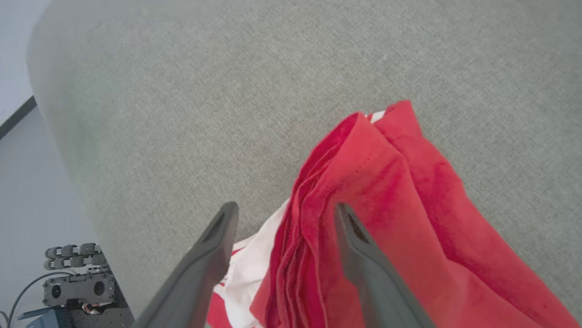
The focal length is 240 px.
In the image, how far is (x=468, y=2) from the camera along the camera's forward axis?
0.193 m

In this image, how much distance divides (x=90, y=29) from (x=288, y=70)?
0.247 meters

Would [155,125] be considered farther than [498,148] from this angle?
Yes

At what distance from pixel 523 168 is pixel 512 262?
6.1 centimetres

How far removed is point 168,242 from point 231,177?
0.243ft

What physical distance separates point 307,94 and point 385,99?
0.058 metres

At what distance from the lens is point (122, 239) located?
20.7 cm

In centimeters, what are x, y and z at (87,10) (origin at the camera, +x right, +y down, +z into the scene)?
(-24.0, -18.2, 27.1)

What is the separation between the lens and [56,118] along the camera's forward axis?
256 millimetres

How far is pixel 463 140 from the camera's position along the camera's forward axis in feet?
0.532

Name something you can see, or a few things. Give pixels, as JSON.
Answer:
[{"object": "grey floor", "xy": [11, 187]}]

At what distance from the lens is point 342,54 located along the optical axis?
195 mm

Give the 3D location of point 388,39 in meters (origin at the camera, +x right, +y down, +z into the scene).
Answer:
(0.076, -0.097, 0.192)

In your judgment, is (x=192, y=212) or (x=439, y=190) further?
(x=192, y=212)

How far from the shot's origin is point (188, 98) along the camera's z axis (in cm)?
21.4

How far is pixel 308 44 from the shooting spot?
20.3 cm

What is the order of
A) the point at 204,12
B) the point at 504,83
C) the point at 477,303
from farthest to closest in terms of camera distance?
the point at 204,12, the point at 504,83, the point at 477,303

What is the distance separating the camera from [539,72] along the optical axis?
169 millimetres
